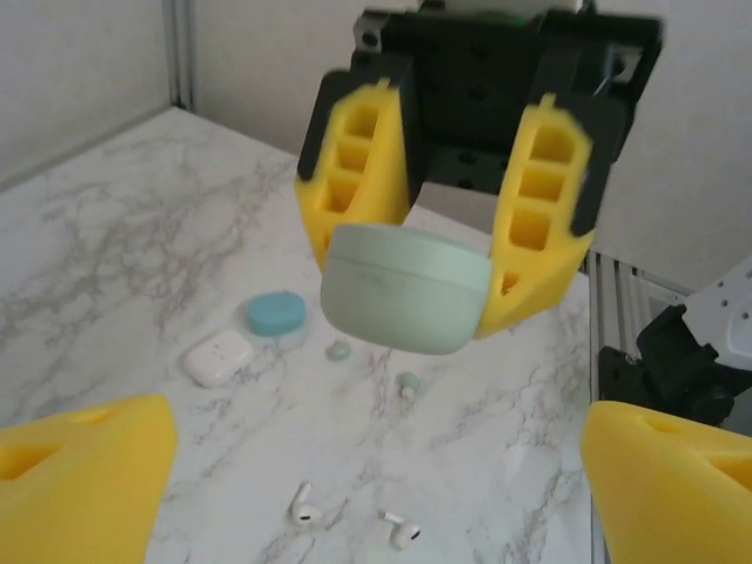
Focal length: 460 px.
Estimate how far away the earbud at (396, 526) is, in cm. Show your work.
True size ≈ 3.2 cm
Endpoints: (381, 511), (411, 541)
Size in pixels = sqrt((411 - 381)^2 + (541 - 511)^2) = 42 px
Distance from the camera = focal length * true size / size in pixels = 460 * 3.2 / 42 = 35.0 cm
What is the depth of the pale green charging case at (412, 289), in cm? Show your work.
True size ≈ 3.7 cm
Endpoints: (324, 271), (483, 305)
Size in pixels = sqrt((483 - 324)^2 + (305 - 271)^2) = 163 px
Distance from the camera = focal length * true size / size in pixels = 460 * 3.7 / 163 = 10.4 cm
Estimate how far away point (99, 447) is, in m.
0.073
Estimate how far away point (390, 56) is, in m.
0.143
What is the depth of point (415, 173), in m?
0.175
